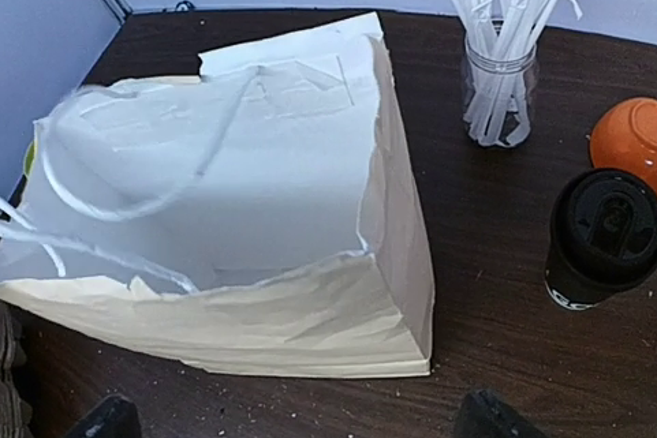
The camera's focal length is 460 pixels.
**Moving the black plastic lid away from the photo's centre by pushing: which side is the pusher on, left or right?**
left

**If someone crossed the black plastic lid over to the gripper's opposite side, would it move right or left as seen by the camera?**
left

